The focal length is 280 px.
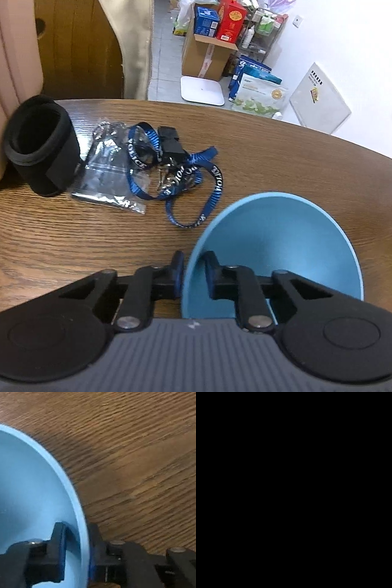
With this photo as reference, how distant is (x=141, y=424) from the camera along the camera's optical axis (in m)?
0.210

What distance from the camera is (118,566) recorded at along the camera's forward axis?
93mm

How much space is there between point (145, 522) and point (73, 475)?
6.2 centimetres

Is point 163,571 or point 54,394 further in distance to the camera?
point 54,394

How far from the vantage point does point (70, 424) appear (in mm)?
215

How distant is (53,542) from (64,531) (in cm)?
1.5

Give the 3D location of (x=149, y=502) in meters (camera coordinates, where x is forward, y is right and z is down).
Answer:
(0.192, 0.036, 0.009)

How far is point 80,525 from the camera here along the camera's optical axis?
109mm

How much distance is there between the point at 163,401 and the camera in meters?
0.215

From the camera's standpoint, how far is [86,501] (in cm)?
19.6

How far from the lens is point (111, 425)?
0.697ft

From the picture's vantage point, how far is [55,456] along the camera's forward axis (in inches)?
8.21

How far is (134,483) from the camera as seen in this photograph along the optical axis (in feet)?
0.647

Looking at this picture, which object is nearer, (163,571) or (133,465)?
(163,571)

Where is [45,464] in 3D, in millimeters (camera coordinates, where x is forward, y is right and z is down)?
(137, -26, -13)

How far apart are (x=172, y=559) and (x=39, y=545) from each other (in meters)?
0.047

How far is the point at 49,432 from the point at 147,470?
8.2 cm

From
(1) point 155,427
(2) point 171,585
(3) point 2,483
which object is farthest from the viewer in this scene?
(1) point 155,427

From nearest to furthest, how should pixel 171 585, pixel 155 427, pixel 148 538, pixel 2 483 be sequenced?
1. pixel 171 585
2. pixel 2 483
3. pixel 148 538
4. pixel 155 427

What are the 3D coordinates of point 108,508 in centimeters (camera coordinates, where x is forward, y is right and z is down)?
(19.3, 0.7, 1.3)

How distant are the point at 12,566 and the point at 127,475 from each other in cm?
13.4

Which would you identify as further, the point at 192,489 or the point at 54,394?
the point at 54,394

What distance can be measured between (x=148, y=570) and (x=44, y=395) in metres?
0.190
